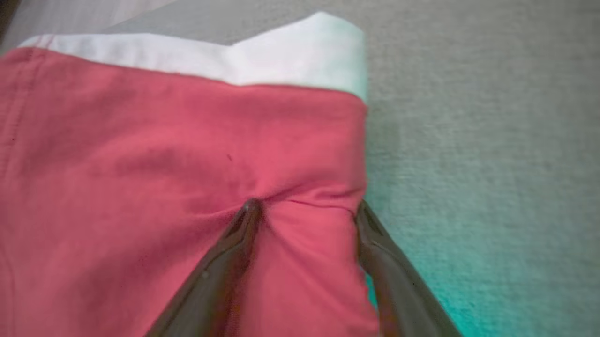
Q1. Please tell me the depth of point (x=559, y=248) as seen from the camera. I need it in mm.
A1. 70

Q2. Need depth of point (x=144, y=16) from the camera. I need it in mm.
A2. 192

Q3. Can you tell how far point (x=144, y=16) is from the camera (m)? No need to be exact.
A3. 0.19

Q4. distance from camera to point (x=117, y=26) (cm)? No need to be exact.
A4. 20

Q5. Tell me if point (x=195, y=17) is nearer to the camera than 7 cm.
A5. Nope.

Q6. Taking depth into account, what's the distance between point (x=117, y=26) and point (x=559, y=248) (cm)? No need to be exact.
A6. 33

